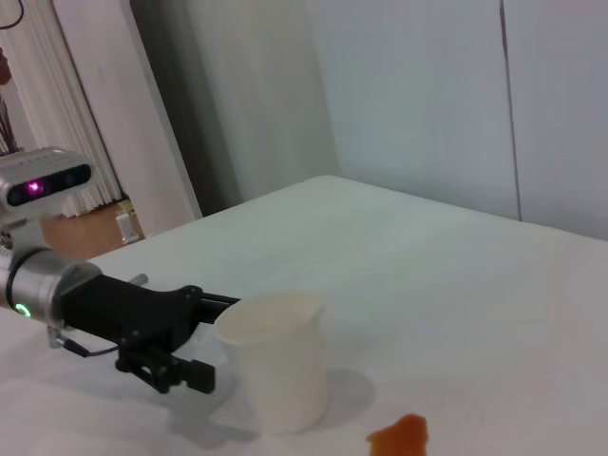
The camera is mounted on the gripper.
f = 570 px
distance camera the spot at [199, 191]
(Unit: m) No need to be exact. Roughly 2.15 m
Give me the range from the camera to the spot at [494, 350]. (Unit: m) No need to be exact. Roughly 0.45 m
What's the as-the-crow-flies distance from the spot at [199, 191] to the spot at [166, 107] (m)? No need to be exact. Roughly 0.32 m
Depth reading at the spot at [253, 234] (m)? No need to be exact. Roughly 0.78 m
